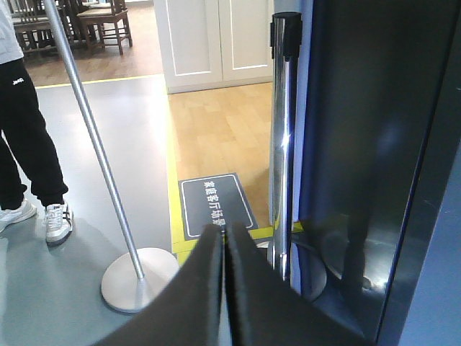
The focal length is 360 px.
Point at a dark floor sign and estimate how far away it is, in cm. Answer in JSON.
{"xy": [212, 200], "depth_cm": 168.6}
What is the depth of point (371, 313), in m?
0.974
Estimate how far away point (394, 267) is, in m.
0.819
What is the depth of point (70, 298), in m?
1.259
